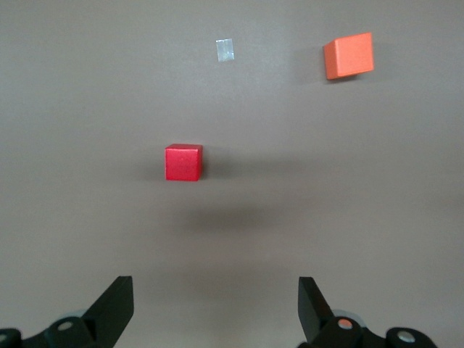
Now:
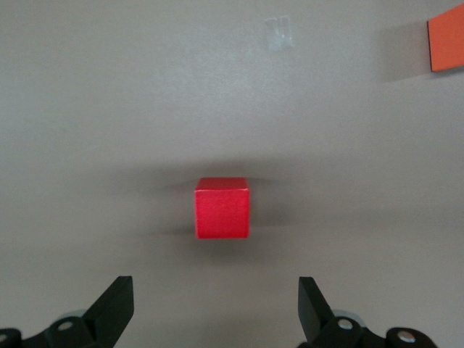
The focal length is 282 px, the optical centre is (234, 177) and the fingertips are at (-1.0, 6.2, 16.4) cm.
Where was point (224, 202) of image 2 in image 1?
[183, 157]
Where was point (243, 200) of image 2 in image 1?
[195, 156]
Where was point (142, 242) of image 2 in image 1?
[132, 185]
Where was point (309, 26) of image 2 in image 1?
[245, 46]
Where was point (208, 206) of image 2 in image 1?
[173, 159]
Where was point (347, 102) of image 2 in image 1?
[270, 97]
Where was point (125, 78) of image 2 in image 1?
[124, 75]
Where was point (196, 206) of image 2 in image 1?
[165, 159]
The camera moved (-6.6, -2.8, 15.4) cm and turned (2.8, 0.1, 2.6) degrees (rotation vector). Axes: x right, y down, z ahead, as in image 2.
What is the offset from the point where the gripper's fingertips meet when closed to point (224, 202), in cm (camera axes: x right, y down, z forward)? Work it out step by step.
Match in image 1: (183, 157)
Lens distortion: small
Corrected for the turn = (183, 157) rotated by (-2.8, -0.1, -2.6) degrees = (182, 173)
Shift in x = 182 - 224 = -42 px
Pixels from centre = 182 - 234 = -52 px
Depth = (focal length * move right - pixels from centre * move ahead) / shift = (282 * (-6.6) - (-52) * 15.4) / (-42) = (-1861.2 - (-800.8)) / (-42) = -1060.4 / (-42) = 25.2 cm
Right of the camera = (x - centre x) * depth / focal length = (224 - 234) * 25.2 / 282 = -0.9 cm
Down from the camera = (y - centre y) * depth / focal length = (202 - 177) * 25.2 / 282 = 2.2 cm
From the fingertips = (right, down, depth) - fingertips = (-0.9, 2.2, 25.2) - (-1.0, 6.2, 16.4) = (0.1, -4.0, 8.8) cm
Between the fingers? no
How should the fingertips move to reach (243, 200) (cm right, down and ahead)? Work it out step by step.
Match in image 1: (195, 156)
Lens distortion: small
Corrected for the turn = (195, 156) rotated by (-2.8, -0.1, -2.6) degrees = (194, 172)
Shift in x = 194 - 243 = -49 px
Pixels from centre = 194 - 234 = -40 px
Depth = (focal length * move right - pixels from centre * move ahead) / shift = (282 * (-6.6) - (-40) * 15.4) / (-49) = (-1861.2 - (-616)) / (-49) = -1245.2 / (-49) = 25.4 cm
Right of the camera = (x - centre x) * depth / focal length = (243 - 234) * 25.4 / 282 = 0.8 cm
Down from the camera = (y - centre y) * depth / focal length = (200 - 177) * 25.4 / 282 = 2.1 cm
From the fingertips = (right, down, depth) - fingertips = (0.8, 2.1, 25.4) - (-1.0, 6.2, 16.4) = (1.8, -4.1, 9.0) cm
Between the fingers? no
